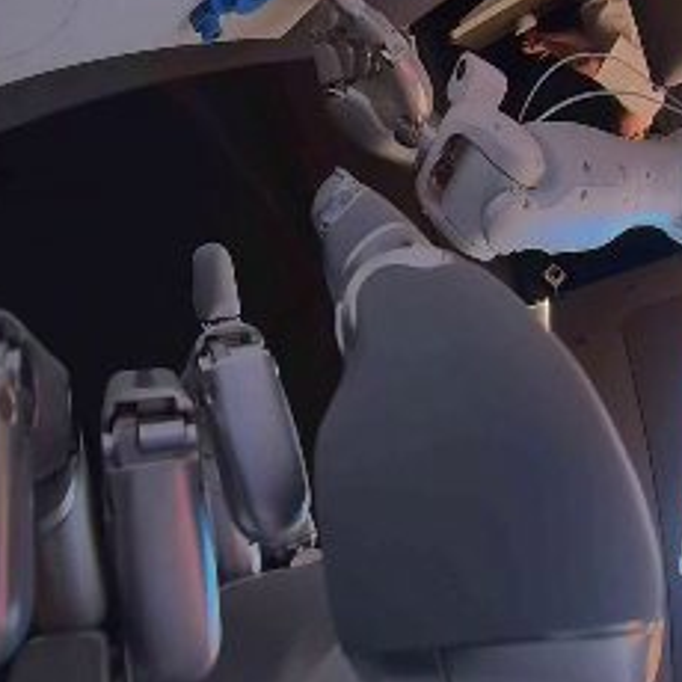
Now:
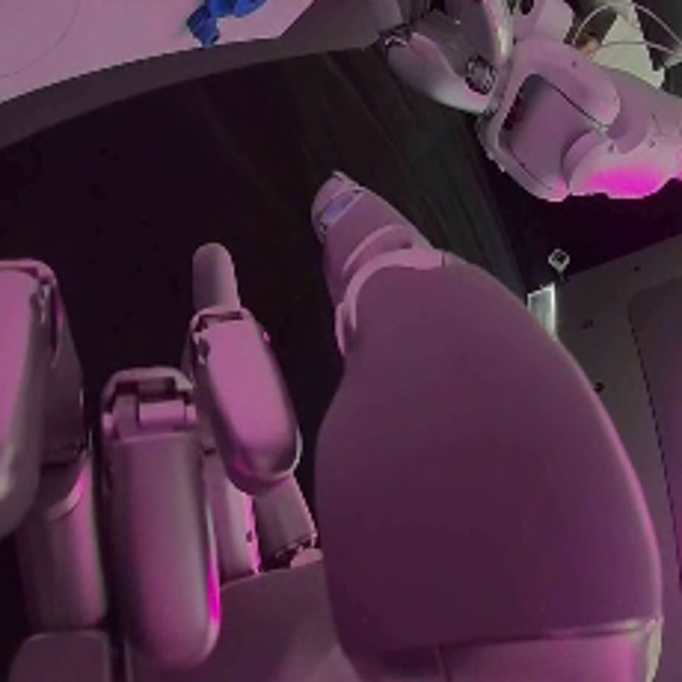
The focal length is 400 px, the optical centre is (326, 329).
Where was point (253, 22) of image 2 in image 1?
[255, 21]
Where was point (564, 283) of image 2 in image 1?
[559, 298]
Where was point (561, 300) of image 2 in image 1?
[556, 316]
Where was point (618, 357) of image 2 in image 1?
[611, 374]
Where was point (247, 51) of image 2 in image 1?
[248, 50]
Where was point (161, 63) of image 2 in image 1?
[162, 57]
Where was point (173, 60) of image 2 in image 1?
[174, 54]
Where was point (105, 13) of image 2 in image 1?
[108, 2]
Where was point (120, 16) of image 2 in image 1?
[122, 6]
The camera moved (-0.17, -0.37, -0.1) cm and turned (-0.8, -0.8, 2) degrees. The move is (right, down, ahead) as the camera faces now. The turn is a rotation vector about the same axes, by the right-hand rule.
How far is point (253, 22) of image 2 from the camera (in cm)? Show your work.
In image 1: (255, 21)
Lens distortion: too large to triangulate
Depth by eye ~ 33.4 cm
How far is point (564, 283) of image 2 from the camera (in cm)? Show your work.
In image 1: (559, 298)
Lens distortion: too large to triangulate
Depth by eye ~ 246.9 cm
